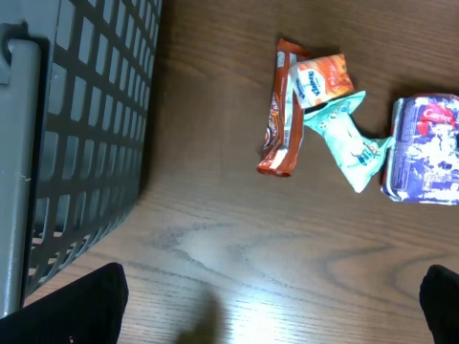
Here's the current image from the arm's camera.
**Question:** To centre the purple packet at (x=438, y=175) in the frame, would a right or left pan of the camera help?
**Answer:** right

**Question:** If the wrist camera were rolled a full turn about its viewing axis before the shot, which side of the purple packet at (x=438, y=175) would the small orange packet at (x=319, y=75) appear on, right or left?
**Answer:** left

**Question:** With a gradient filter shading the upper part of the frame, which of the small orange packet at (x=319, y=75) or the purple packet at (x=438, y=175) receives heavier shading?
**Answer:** the small orange packet

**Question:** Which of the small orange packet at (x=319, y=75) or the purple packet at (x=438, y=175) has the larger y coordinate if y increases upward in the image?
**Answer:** the small orange packet

